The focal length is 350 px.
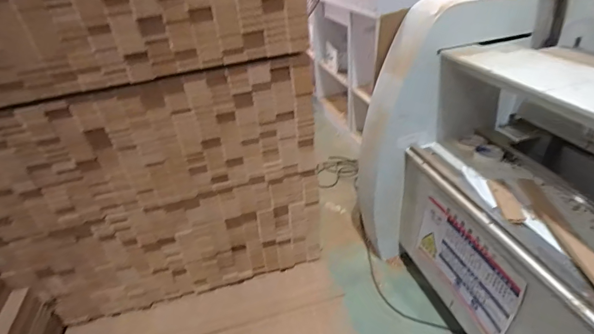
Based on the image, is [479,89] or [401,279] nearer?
[479,89]

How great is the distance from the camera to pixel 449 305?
1.149 m

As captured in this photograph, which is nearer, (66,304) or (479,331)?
(66,304)

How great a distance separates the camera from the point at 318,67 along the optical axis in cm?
257.0

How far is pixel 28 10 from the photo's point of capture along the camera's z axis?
501mm

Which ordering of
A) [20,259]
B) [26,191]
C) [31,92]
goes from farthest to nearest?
[20,259], [26,191], [31,92]

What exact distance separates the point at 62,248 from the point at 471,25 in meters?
1.216

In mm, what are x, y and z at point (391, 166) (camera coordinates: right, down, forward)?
(331, -1, 1234)

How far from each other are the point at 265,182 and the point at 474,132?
2.675 ft

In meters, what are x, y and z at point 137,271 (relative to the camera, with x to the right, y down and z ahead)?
(-0.393, 0.257, 0.833)

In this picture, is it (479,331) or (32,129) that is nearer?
(32,129)

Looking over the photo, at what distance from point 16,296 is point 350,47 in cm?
178.2

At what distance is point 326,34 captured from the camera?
94.96 inches

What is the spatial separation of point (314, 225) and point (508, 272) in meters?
0.484

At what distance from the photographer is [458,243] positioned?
1.036 m

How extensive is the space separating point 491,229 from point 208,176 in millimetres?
706

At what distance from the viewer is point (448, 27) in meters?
1.008

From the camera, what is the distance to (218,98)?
66.5cm

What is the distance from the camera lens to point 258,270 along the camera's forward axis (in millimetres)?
954

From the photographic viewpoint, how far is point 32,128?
0.590 meters

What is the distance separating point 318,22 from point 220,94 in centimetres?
188.5

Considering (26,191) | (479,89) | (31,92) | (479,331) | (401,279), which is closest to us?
(31,92)

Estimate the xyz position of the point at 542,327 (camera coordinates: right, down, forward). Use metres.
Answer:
(0.563, 0.369, 0.810)
